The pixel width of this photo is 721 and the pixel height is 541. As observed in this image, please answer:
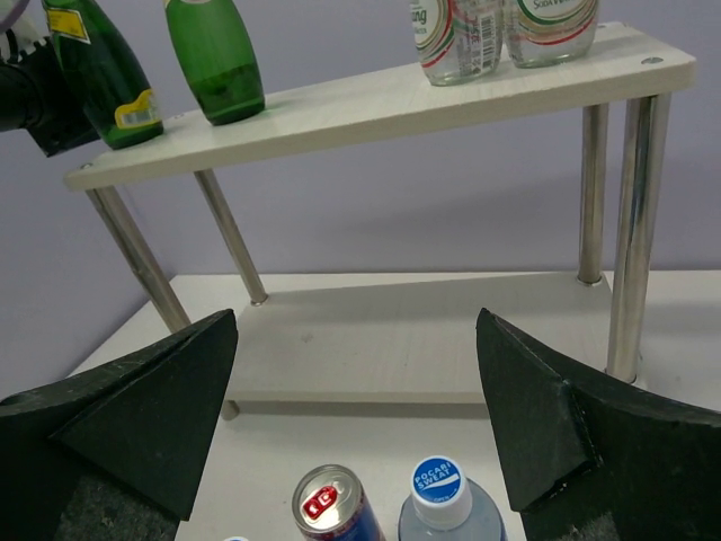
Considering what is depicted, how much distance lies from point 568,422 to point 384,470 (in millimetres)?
431

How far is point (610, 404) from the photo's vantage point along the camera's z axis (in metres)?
0.07

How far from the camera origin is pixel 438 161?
0.64 metres

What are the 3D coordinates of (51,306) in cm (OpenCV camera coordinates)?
(-53.2, 6.3, 73.0)

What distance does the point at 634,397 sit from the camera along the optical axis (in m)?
0.08

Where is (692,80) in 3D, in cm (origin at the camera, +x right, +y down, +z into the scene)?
(19.2, -11.1, 26.0)

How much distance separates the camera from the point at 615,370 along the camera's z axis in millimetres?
404

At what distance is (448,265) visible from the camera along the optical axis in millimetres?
740

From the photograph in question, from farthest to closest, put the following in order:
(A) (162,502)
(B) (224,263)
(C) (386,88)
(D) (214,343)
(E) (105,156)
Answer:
(B) (224,263), (E) (105,156), (C) (386,88), (D) (214,343), (A) (162,502)

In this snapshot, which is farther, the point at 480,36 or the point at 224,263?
the point at 224,263

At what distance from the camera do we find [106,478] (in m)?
0.08

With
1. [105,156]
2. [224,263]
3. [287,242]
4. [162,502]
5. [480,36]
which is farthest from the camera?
[224,263]

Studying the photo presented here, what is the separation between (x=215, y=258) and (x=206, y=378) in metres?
0.82

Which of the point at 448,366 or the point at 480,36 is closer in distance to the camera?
the point at 480,36

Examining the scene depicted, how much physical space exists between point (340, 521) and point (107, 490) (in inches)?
10.11

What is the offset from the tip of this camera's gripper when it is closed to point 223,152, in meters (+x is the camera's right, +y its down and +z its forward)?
(-0.110, -0.109, 0.198)

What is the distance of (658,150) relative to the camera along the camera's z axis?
295mm

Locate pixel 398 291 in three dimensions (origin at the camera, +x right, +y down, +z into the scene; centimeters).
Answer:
(3.9, 3.2, 61.6)

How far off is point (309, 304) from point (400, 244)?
0.651 ft

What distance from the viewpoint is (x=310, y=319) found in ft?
2.00

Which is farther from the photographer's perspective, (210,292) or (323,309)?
(210,292)

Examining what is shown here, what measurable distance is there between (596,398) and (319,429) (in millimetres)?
497

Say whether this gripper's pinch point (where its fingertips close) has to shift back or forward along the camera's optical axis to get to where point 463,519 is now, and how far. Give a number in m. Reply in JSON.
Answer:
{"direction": "forward", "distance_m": 0.073}

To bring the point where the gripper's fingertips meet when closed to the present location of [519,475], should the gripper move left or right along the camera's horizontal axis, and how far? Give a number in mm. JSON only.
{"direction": "right", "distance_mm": 41}

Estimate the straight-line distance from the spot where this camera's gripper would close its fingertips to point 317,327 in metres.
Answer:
0.45

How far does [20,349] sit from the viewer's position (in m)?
0.69

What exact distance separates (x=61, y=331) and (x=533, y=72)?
812 millimetres
